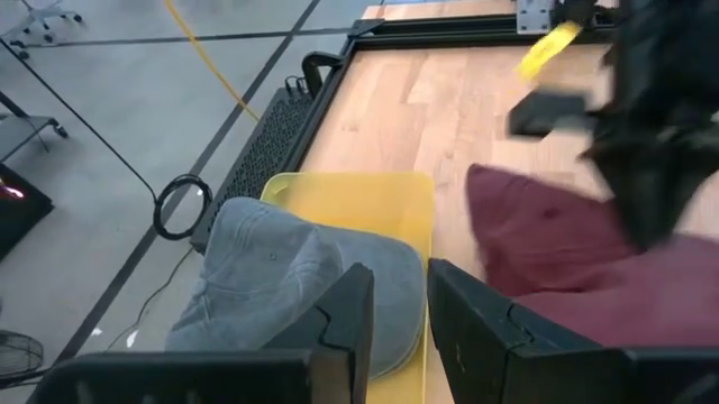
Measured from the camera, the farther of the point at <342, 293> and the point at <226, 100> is the point at <226, 100>.
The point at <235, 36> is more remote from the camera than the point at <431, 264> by 2.7 m.
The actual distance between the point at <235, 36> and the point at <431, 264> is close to 3.2 m.
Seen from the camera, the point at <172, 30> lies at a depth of 3.1 m.
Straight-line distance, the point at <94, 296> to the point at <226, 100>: 1.3 m.
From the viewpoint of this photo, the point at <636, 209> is 0.2 m away.
